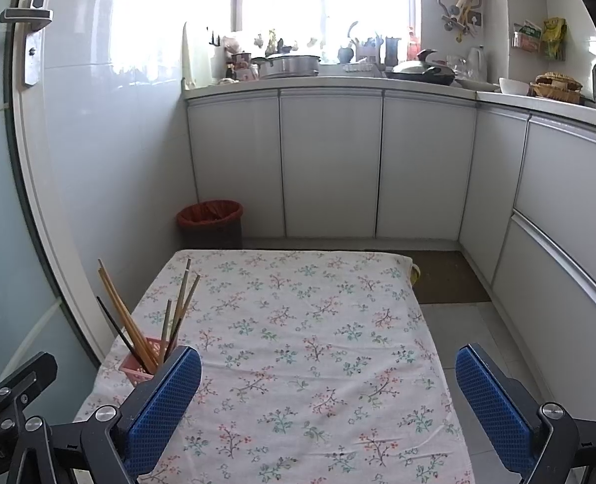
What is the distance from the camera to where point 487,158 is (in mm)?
983

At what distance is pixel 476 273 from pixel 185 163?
4.381ft

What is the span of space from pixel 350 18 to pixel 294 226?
1273 millimetres

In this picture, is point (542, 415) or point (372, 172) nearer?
point (542, 415)

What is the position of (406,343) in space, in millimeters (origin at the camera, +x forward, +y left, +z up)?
(497, -190, -180)

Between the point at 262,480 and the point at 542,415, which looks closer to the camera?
the point at 542,415

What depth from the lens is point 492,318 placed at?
942 mm

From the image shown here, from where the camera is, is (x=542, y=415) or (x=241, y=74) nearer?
(x=542, y=415)

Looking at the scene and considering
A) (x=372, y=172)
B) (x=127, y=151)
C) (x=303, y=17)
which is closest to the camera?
(x=127, y=151)

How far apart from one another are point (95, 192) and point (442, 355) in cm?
111.6

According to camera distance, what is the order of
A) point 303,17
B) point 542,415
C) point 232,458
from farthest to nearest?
1. point 303,17
2. point 232,458
3. point 542,415

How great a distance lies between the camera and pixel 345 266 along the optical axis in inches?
28.50

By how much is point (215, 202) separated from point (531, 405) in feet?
4.276

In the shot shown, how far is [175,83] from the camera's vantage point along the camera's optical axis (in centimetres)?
103.7

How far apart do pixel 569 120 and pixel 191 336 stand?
999 millimetres

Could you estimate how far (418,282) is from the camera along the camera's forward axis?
1.185m

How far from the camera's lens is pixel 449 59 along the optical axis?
4.183 ft

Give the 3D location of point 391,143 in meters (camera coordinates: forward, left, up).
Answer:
(1.141, -0.365, 0.398)

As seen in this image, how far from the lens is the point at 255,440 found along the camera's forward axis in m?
0.357

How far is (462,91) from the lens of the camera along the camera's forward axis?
0.981 metres

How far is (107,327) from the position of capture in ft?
1.889

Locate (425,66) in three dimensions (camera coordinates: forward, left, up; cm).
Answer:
(110.9, -53.6, 78.8)

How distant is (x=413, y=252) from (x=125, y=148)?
1.264m
